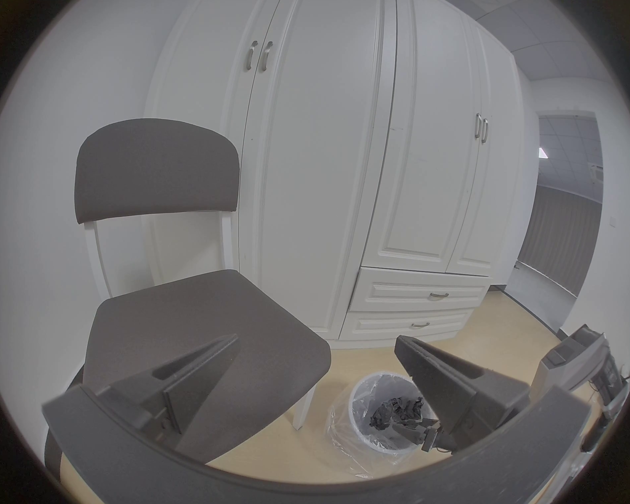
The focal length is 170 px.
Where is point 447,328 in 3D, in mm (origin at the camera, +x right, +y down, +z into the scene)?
(740, 422, 758)

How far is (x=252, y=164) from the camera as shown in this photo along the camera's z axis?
0.428 metres

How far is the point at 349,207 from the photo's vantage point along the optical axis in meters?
0.493

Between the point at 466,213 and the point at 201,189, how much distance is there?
0.869 meters

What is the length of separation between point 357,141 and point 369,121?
7.2 cm

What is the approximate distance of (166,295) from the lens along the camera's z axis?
0.950ft

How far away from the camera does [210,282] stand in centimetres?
36.8

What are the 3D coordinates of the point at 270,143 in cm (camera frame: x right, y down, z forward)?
(-12.0, -29.4, 41.1)

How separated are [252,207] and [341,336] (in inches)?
24.31

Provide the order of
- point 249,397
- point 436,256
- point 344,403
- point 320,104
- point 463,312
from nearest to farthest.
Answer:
1. point 249,397
2. point 344,403
3. point 320,104
4. point 436,256
5. point 463,312

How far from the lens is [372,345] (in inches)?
29.34

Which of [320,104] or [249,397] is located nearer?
[249,397]

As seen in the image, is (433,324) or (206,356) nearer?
(206,356)

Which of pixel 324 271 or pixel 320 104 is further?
pixel 324 271

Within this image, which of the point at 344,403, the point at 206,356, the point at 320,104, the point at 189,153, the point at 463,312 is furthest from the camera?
the point at 463,312

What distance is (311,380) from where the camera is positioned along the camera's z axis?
0.670ft

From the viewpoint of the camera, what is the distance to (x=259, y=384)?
18.0 cm

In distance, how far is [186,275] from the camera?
0.530 m

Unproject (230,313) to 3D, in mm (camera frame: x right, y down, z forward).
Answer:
(-157, 114, 291)

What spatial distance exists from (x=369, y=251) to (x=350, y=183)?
22.6cm

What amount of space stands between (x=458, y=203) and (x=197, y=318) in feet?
2.738

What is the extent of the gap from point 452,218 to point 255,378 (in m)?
0.741

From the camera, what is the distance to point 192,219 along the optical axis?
46.1 cm
